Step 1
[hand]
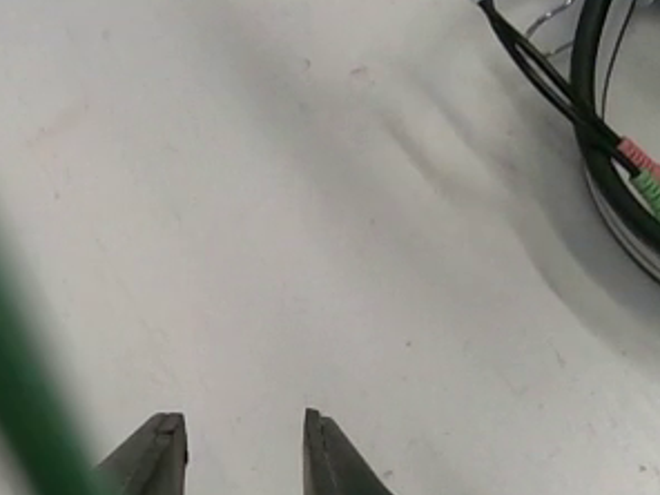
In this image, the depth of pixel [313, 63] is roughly 0.323 metres.
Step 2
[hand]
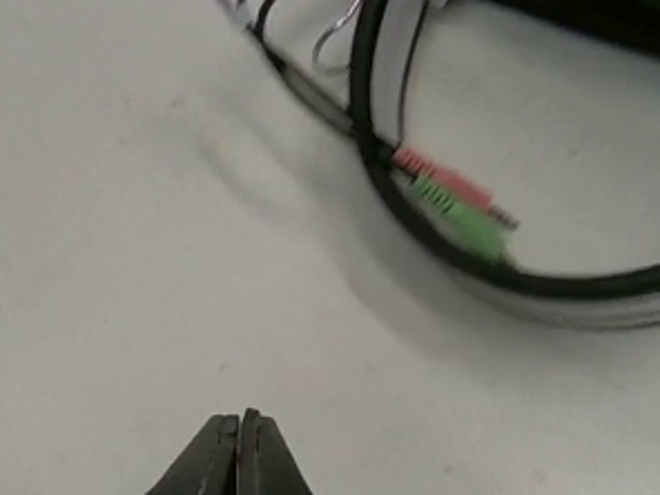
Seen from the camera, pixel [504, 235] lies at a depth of 0.279 metres.
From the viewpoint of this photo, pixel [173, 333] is 0.279 metres away.
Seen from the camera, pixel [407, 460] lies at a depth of 0.250 metres.
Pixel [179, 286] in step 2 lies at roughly 0.287 metres from the camera.
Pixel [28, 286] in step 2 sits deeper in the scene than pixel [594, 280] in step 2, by 0.071 metres.
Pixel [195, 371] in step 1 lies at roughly 0.272 metres from the camera.
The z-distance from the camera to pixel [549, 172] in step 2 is 0.288 metres.
